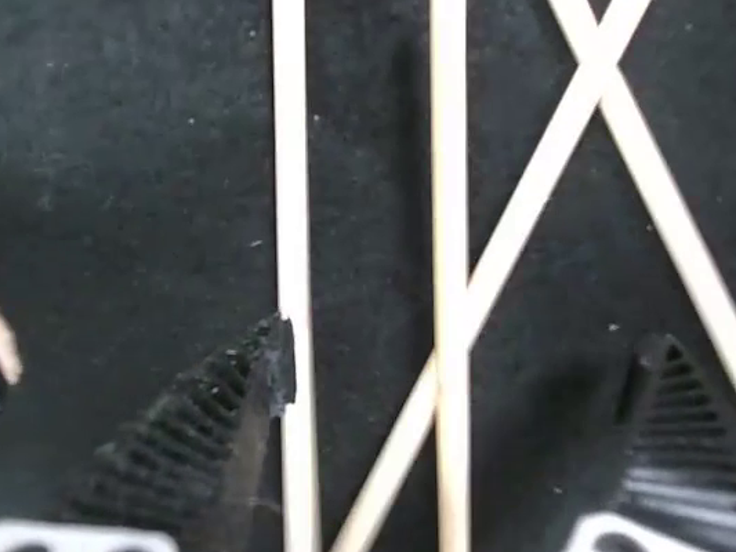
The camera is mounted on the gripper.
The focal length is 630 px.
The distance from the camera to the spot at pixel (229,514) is 92 mm.
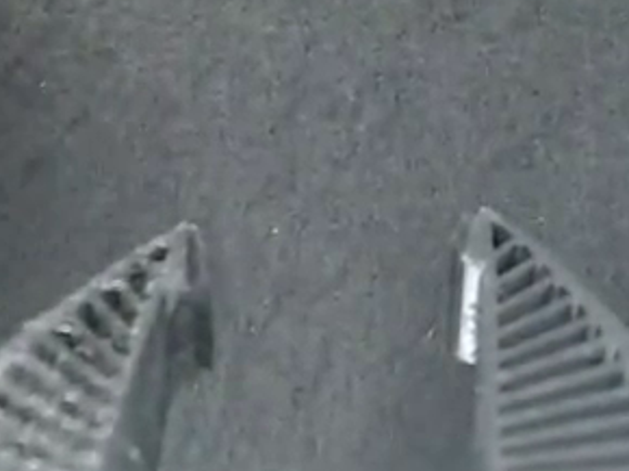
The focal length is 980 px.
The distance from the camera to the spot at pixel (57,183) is 215 mm.
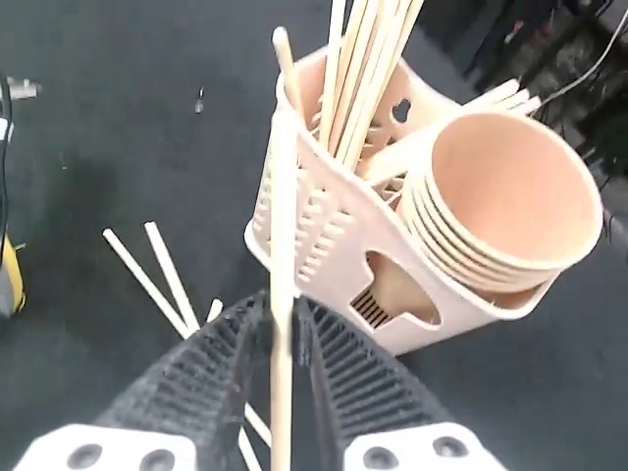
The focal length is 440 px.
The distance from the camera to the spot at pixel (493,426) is 308 mm.
